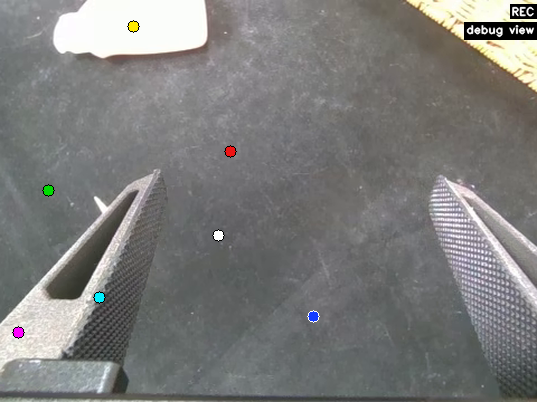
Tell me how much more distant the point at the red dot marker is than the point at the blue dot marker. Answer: 0.036 m
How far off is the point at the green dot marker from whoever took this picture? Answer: 0.267 m
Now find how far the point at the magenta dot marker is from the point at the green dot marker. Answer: 0.228 m
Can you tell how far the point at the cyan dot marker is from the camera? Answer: 0.080 m
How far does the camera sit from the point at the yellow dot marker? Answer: 0.273 m
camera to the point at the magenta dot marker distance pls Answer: 0.072 m
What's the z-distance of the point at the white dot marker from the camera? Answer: 0.247 m
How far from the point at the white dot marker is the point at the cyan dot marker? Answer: 0.167 m
